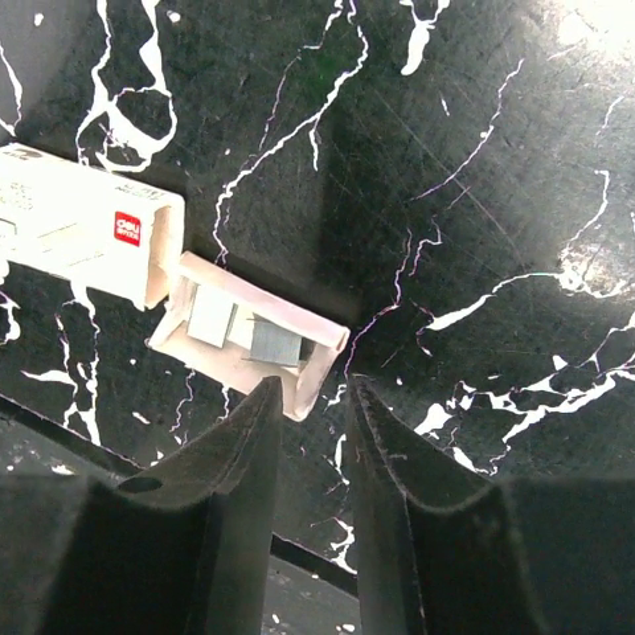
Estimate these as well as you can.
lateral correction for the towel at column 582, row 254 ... Can't see any towel.
the small white staple box at column 80, row 228 left-right offset from the jaws ... 6 centimeters left.
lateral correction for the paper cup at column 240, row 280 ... No paper cup visible.
